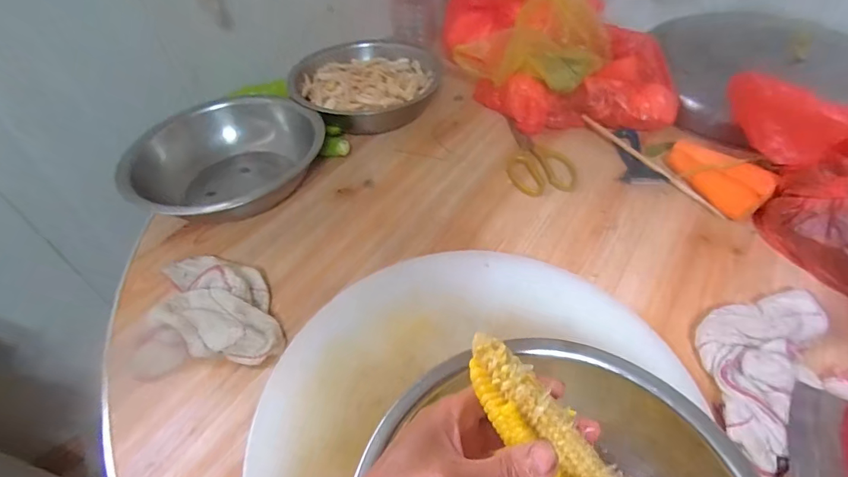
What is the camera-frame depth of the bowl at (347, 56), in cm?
85.2
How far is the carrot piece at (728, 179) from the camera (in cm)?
63.5
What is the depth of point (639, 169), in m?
0.691
